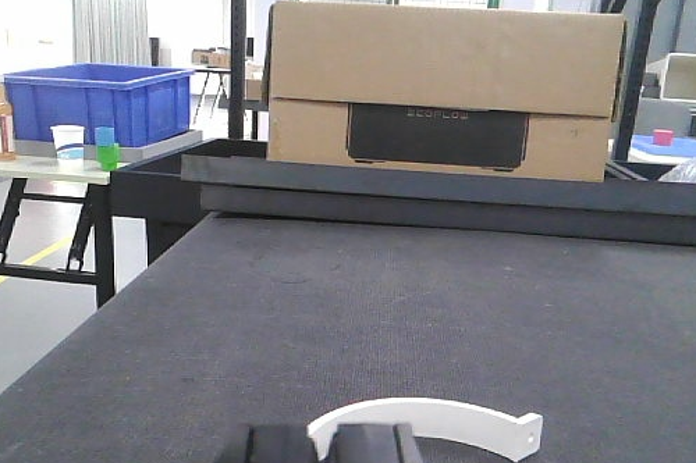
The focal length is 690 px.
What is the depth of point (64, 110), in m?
1.570
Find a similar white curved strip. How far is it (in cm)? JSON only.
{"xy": [512, 437], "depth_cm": 41.8}
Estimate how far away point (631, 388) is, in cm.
51.3
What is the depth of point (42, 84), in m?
1.560
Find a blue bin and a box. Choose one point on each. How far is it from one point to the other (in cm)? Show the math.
Blue bin: at (135, 99), depth: about 158.7 cm
Box: at (479, 92), depth: about 94.2 cm
Gap in the image plane: about 64.1 cm
Depth gap = 158.7 - 94.2 = 64.5 cm
Total distance = sqrt(gap in the image plane^2 + depth gap^2) = sqrt(64.1^2 + 64.5^2) = 90.9 cm
